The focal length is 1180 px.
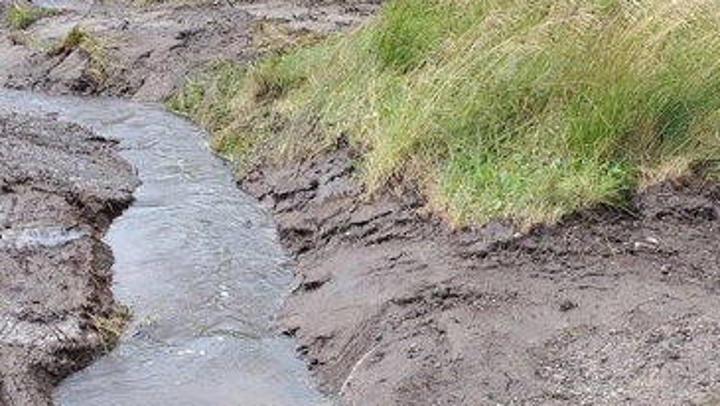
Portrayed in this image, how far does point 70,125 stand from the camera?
33.5 ft

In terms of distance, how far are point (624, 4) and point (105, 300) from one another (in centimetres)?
390

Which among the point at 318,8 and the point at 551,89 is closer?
the point at 551,89

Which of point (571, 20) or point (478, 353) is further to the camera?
point (571, 20)

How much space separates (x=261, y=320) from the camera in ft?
21.6

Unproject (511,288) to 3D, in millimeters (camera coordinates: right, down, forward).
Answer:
(793, 447, 6075)

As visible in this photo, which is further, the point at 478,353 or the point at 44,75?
the point at 44,75

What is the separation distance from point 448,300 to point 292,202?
2416 millimetres

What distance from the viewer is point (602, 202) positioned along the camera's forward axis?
6.69m

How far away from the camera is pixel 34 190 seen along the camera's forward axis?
322 inches

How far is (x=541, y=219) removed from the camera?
6512 millimetres

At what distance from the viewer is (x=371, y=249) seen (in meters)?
6.92

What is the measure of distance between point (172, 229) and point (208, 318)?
1551 mm

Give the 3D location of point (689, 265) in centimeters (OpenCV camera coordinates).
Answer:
(180, 34, 628)

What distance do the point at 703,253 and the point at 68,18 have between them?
9709mm

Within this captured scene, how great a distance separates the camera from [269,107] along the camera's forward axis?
32.2 ft

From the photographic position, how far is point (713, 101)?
723 cm

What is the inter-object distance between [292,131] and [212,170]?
0.78 metres

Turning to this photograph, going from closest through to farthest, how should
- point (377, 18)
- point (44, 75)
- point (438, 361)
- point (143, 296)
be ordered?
point (438, 361) → point (143, 296) → point (377, 18) → point (44, 75)

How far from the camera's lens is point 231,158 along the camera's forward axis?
31.4 feet

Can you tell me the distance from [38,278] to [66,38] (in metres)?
6.18

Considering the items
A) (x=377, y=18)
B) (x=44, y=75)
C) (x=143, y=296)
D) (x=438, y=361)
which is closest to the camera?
(x=438, y=361)

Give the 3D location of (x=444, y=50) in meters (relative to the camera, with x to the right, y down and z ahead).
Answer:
(0.60, -1.06, 8.23)
